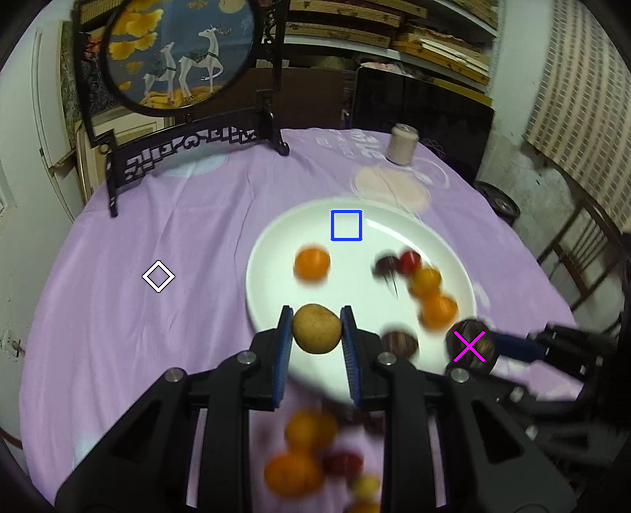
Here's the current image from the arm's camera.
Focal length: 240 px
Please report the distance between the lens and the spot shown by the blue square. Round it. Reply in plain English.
Roughly 32 centimetres from the viewpoint.

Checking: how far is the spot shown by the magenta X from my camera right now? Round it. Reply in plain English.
About 11 centimetres from the camera.

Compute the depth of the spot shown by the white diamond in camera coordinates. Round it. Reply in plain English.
I'd estimate 24 centimetres.

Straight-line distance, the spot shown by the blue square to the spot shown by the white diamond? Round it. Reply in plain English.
I get 25 centimetres.

